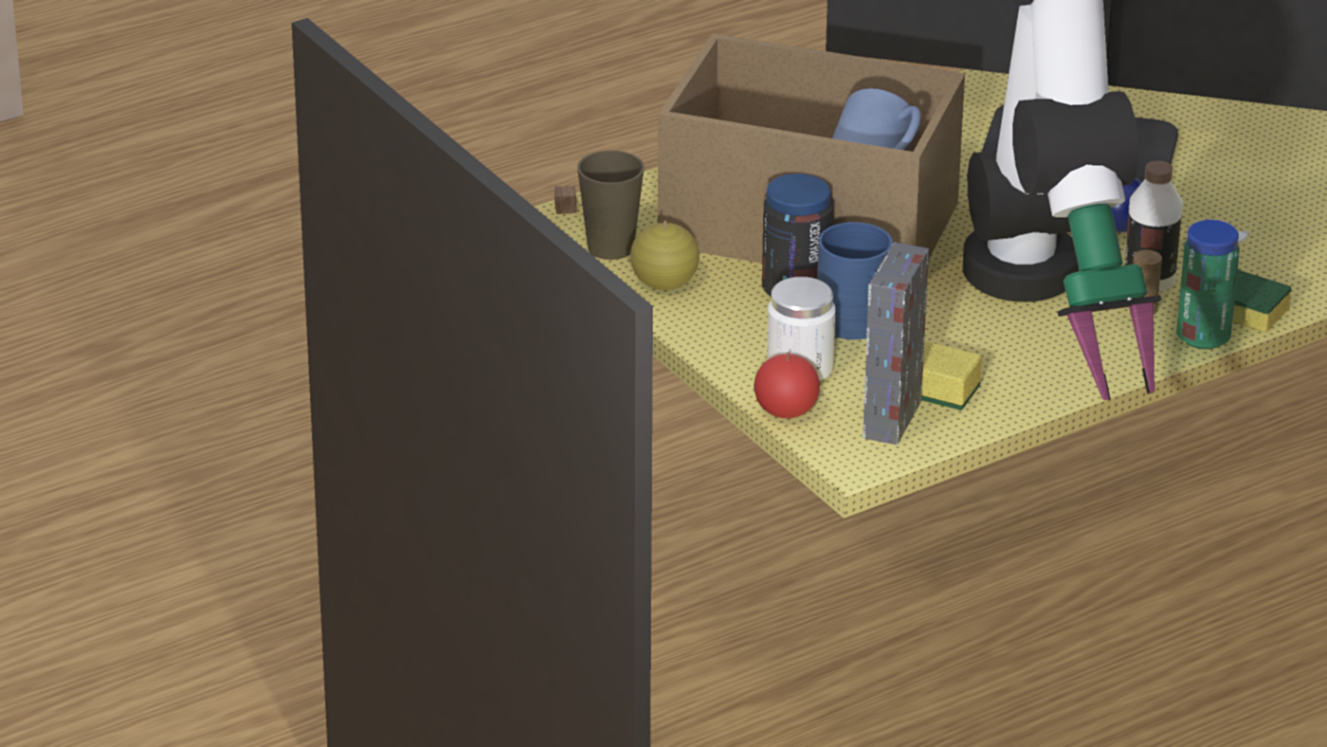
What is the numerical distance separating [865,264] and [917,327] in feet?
0.534

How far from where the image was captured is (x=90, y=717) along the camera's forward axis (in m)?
5.062

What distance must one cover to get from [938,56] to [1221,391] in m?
1.162

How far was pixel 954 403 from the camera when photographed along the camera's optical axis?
4.282m

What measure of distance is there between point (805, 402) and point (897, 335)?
0.143m

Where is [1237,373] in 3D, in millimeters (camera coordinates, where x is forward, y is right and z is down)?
(5743, 819, 1)

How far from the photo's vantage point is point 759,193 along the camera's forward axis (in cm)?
448.5

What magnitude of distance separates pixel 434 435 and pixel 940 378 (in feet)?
1.796

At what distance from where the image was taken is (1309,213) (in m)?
4.632

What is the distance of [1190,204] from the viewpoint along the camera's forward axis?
4648 millimetres

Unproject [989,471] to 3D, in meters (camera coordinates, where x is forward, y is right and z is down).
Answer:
(5.533, 0.447, 0.135)

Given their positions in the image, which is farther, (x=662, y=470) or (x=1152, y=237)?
(x=662, y=470)

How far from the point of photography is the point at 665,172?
4.509 m

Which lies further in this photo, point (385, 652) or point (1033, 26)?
point (385, 652)

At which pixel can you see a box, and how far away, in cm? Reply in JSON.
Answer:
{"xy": [895, 343], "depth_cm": 416.1}

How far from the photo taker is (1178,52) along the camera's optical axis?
15.231 ft

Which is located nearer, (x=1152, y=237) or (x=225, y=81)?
(x=1152, y=237)

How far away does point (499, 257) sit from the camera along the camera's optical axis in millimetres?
4069

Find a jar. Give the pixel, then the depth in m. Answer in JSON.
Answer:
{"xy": [803, 322], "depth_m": 4.275}
